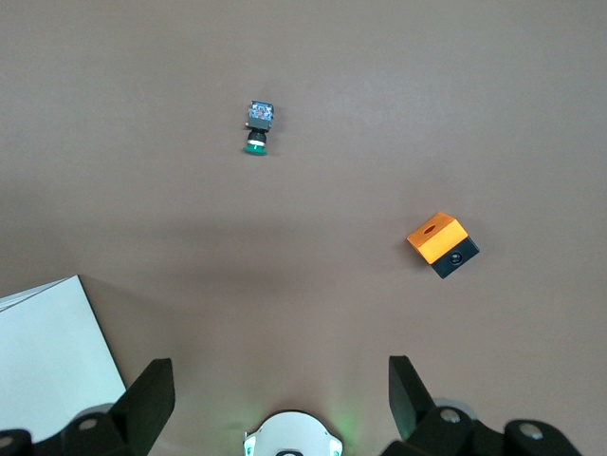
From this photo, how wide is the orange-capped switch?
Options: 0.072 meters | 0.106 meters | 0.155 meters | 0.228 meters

0.072 meters

